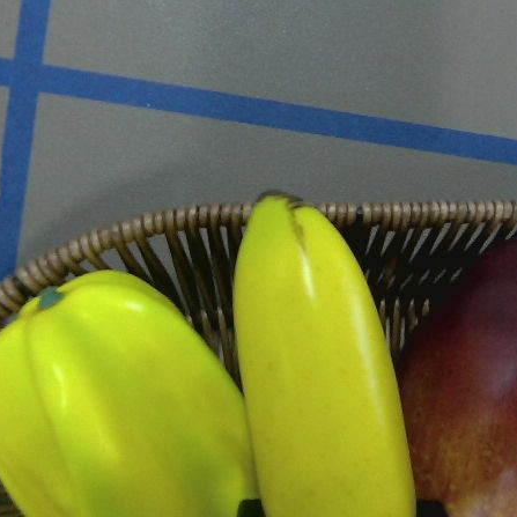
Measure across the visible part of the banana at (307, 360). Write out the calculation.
Physical size ≈ 3.7 cm
Edges: (241, 371), (387, 348)
Apparent size = √((387 − 241)² + (371 − 348)²) = 148 px
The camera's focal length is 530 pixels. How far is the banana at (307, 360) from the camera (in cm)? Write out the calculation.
Distance from the camera = focal length × physical size / apparent size = 530 × 3.7 / 148 = 13.2 cm
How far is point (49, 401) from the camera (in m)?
0.125
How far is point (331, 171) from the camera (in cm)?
20.7
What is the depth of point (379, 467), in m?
0.123
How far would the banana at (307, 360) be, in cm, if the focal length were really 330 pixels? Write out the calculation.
Distance from the camera = focal length × physical size / apparent size = 330 × 3.7 / 148 = 8.2 cm
